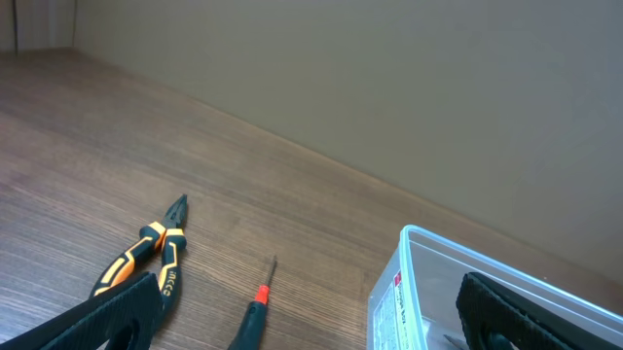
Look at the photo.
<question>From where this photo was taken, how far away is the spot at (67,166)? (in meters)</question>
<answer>0.342 meters.</answer>
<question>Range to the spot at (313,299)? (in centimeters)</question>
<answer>31.7 centimeters.</answer>
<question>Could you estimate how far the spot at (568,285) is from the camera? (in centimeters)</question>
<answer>56.5 centimeters.</answer>
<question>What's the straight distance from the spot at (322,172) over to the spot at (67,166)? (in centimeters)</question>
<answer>36.4 centimeters.</answer>
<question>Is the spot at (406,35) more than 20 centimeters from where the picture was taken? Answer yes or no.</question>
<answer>Yes.</answer>
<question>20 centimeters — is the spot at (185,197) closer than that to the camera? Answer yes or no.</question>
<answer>No.</answer>
